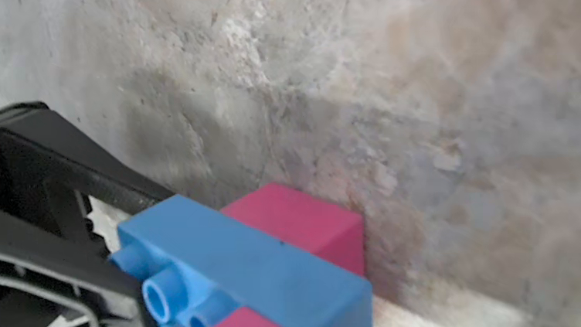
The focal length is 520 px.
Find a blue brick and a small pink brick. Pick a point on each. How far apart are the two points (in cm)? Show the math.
Blue brick: at (208, 266), depth ≈ 10.8 cm
Small pink brick: at (296, 217), depth ≈ 12.7 cm
Gap across the image ≈ 1.9 cm
Depth gap = 12.7 − 10.8 = 1.9 cm
Total distance = √(gap across the image² + depth gap²) = √(1.9² + 1.9²) = 2.7 cm
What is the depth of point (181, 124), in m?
0.170
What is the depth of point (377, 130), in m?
0.115
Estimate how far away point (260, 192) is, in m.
0.138
